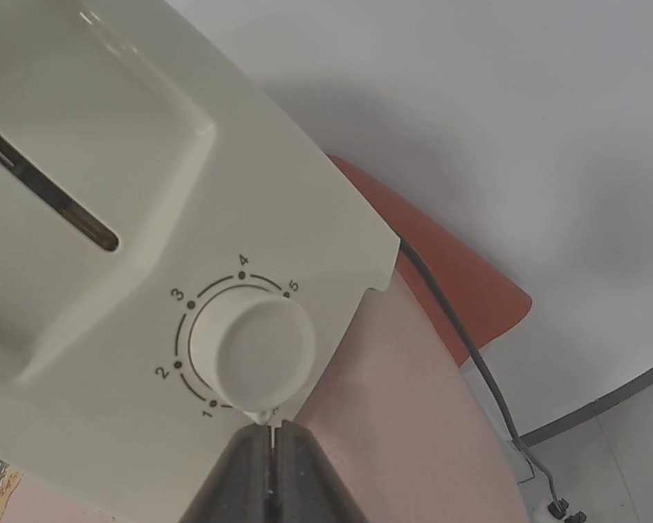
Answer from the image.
Along the viewing direction, how far away is pixel (88, 372)? Report lengths in cm. A rough figure will do. Format: JSON
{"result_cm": 7}
Along the viewing direction, how far away is pixel (69, 462)? Report lengths in cm. A rough figure will do. Format: JSON
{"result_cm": 7}
Along the viewing direction, how far away is pixel (521, 161)? Report lengths in cm. A rough figure will do. Format: JSON
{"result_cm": 27}
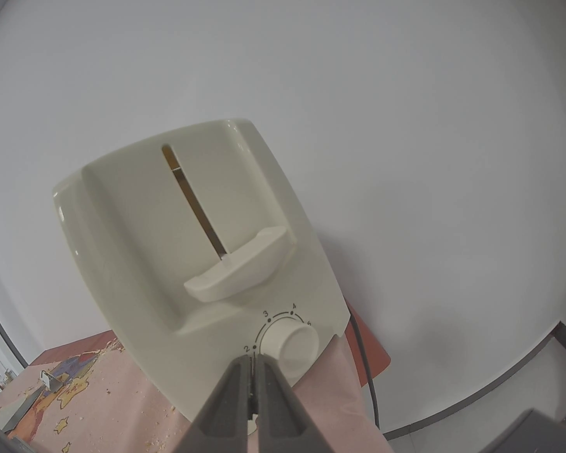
Along the viewing direction, how far away is pixel (293, 100)? Report lengths in cm. A rough figure will do. Format: JSON
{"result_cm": 24}
Along the viewing direction, how far away is pixel (361, 204)? Report lengths in cm. A rough figure will do. Format: JSON
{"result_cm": 27}
Along the viewing direction, how far away is pixel (171, 311)? Report lengths in cm. A rough figure will do. Format: JSON
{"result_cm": 7}
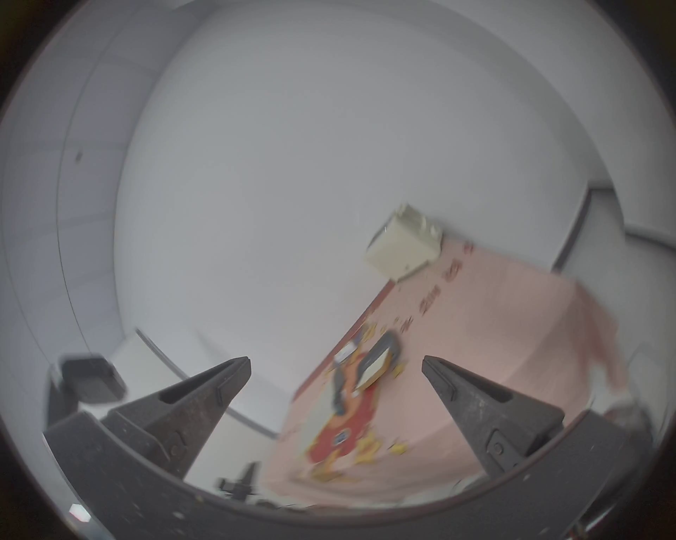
Along the viewing direction, how far away is pixel (358, 304)? Report lengths in cm. A rough figure will do. Format: JSON
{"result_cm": 77}
Along the viewing direction, how far away is pixel (286, 216)? Report lengths in cm. A rough figure will do. Format: JSON
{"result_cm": 72}
Along the viewing direction, how far away is pixel (328, 303)? Report lengths in cm. A rough figure will do. Format: JSON
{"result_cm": 80}
